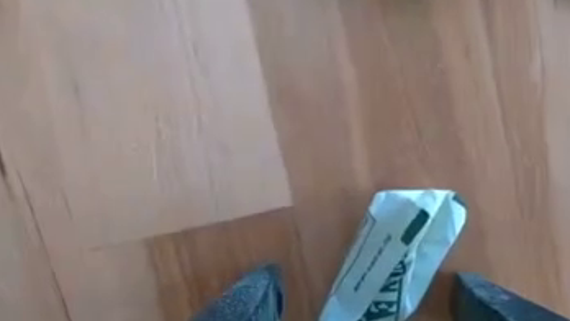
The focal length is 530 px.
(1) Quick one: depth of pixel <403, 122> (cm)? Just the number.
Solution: 9
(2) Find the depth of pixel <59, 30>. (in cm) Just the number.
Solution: 9
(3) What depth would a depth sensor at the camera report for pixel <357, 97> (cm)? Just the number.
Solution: 9
